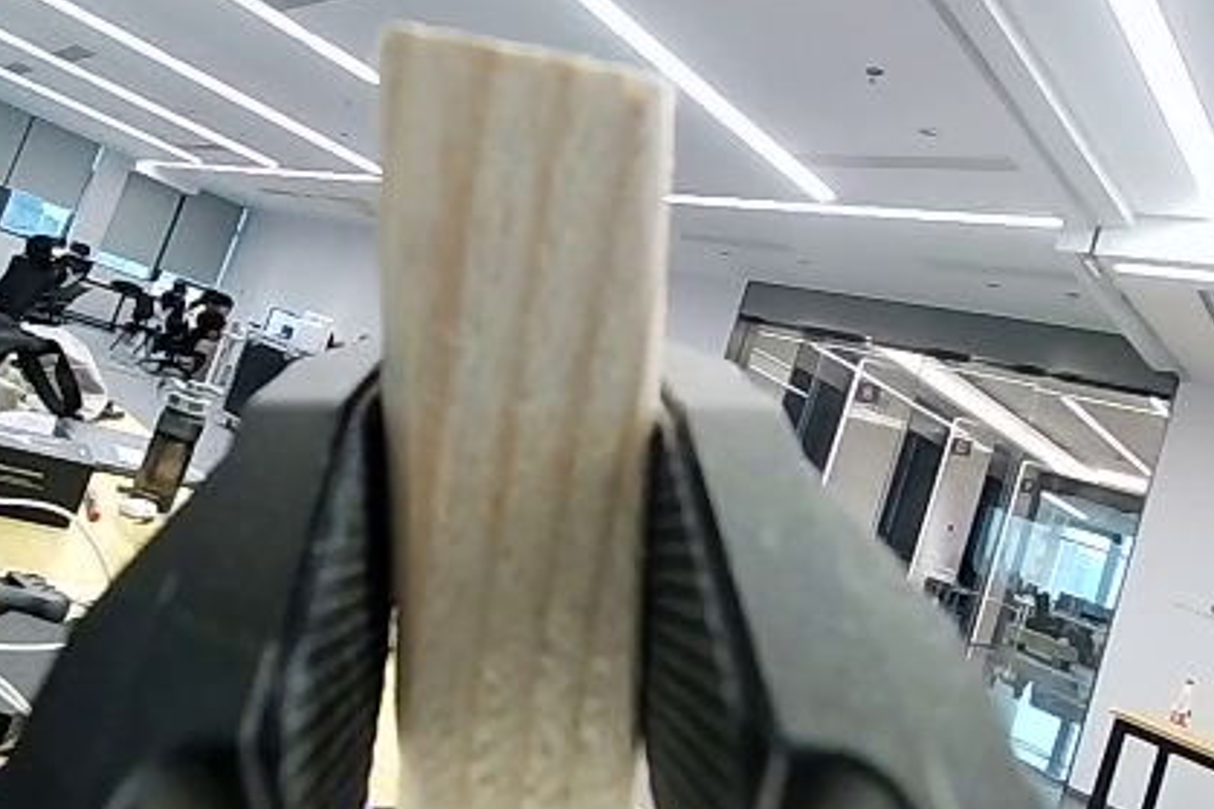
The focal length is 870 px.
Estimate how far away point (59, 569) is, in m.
1.091
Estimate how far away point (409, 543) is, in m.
0.078
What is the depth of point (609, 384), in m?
0.076
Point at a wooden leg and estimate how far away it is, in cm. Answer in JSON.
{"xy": [528, 160], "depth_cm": 7.3}
